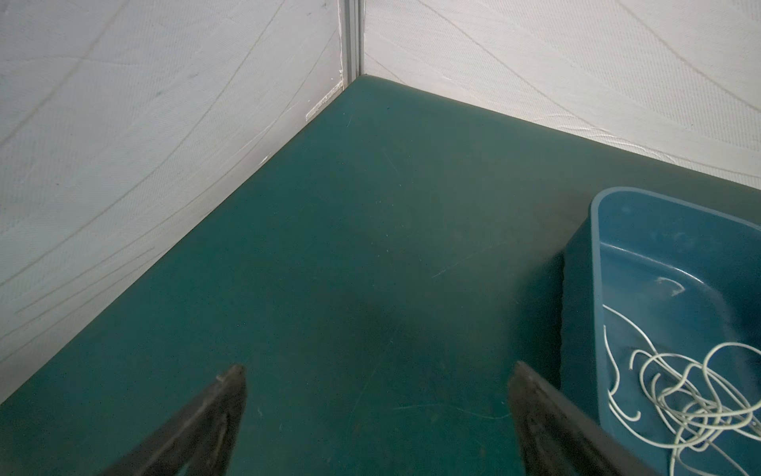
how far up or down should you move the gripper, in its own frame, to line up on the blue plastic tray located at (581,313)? down 0.051 m
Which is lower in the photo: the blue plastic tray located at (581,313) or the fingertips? the fingertips
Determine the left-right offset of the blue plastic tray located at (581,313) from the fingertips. right 0.152 m
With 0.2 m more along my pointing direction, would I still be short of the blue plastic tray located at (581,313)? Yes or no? no
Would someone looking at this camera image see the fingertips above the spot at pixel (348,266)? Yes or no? no
